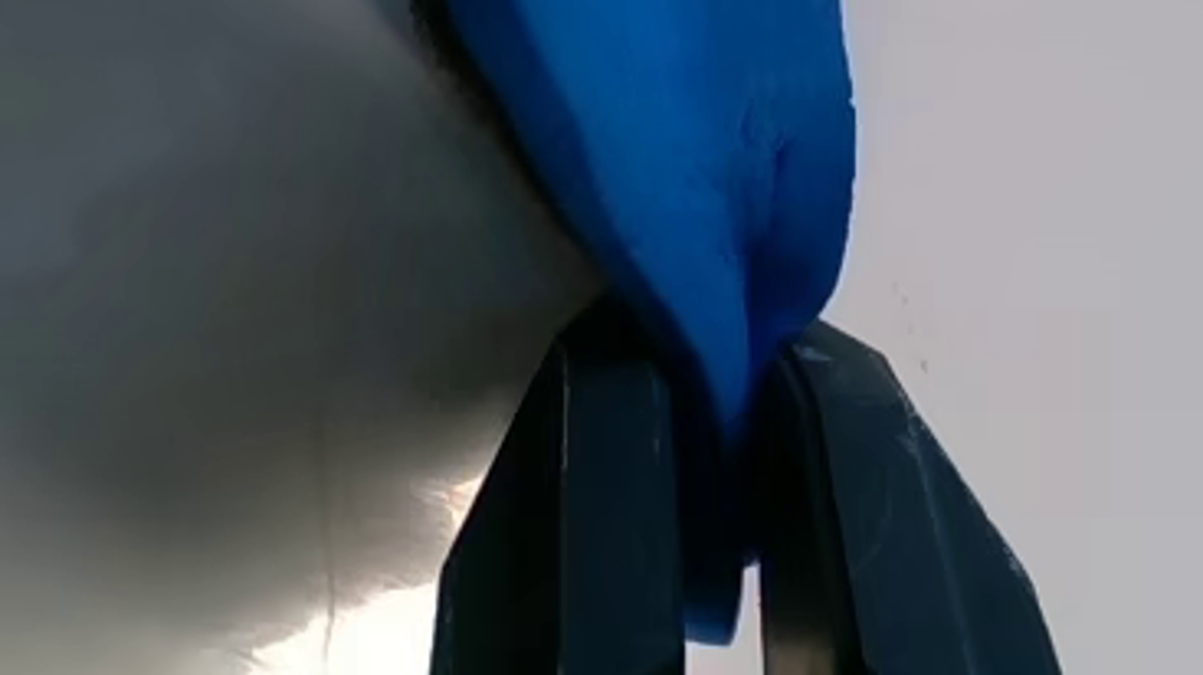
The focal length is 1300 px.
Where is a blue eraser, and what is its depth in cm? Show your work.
Position in the image: (673, 14)
Opposite edges: (545, 195), (842, 15)
Size in pixels = √((842 − 545)² + (195 − 15)²) = 347 px
Actual size ≈ 2.9 cm
Depth = focal length × actual size ÷ size in pixels = 1300 × 2.9 ÷ 347 = 10.9 cm
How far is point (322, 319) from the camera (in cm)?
11.9
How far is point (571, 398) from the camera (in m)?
0.10
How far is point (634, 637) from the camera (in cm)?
8.1
